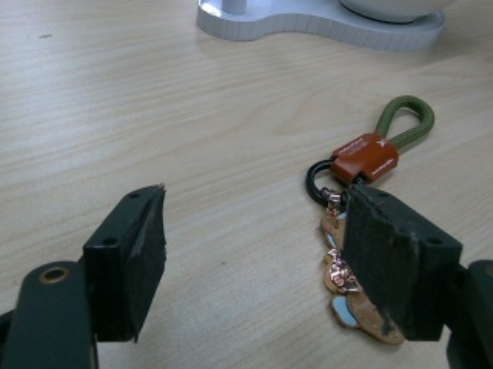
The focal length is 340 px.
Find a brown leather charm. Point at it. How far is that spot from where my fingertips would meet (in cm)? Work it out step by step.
Where the fingertips would meet: at (256, 206), depth ≈ 11.4 cm
Brown leather charm: at (365, 157), depth ≈ 16.8 cm
Forward = object depth - fingertip depth = 16.8 - 11.4 = 5.4 cm
Right of the fingertips ≈ 6.0 cm
Down from the fingertips ≈ -2.1 cm
Straight-line distance = √(forward² + right² + down²) = √(5.4² + 6.0² + (-2.1)²) = 8.3 cm
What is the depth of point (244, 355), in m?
0.11
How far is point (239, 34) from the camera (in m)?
0.26
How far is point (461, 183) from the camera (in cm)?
18.4
